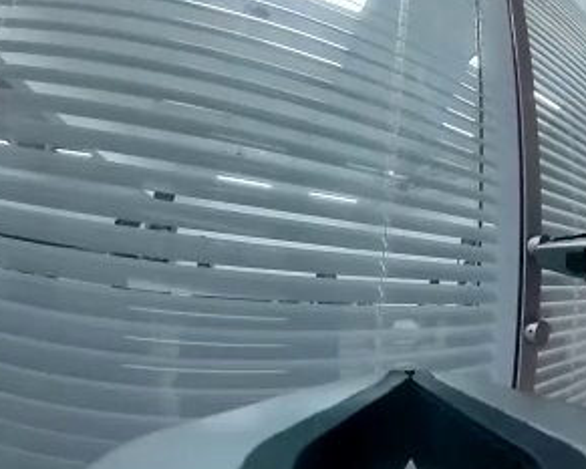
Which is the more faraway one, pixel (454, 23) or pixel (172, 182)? Pixel (454, 23).
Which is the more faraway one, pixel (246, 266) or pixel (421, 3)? Pixel (421, 3).
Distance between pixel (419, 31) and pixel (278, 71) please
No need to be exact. 167 mm.
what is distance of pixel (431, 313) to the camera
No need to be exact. 254 mm.
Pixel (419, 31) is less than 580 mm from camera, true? Yes.
